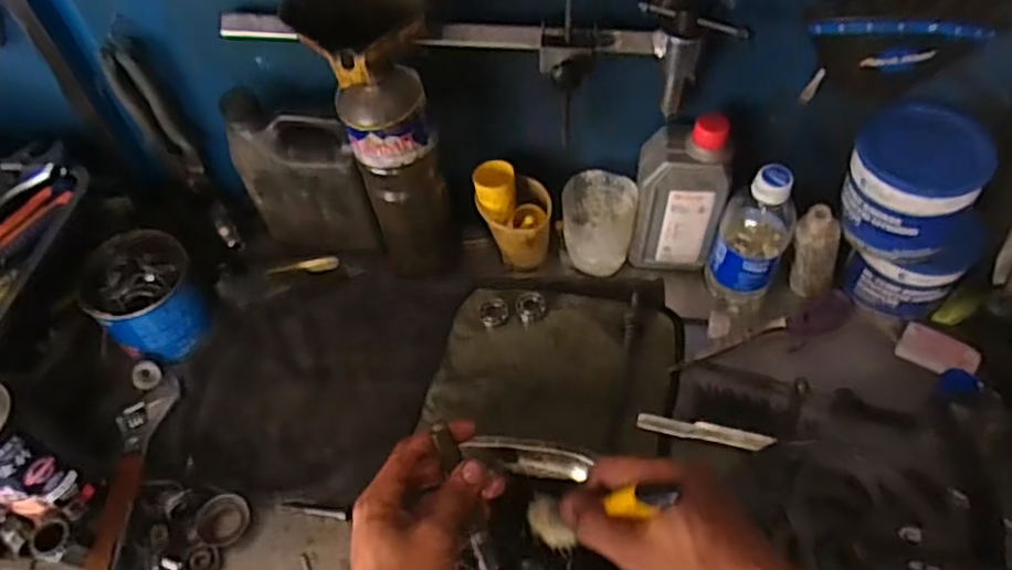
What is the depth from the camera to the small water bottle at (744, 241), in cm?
67.9
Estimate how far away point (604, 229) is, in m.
0.705
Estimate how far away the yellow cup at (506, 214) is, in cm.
73.6
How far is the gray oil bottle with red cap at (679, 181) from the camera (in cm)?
70.2
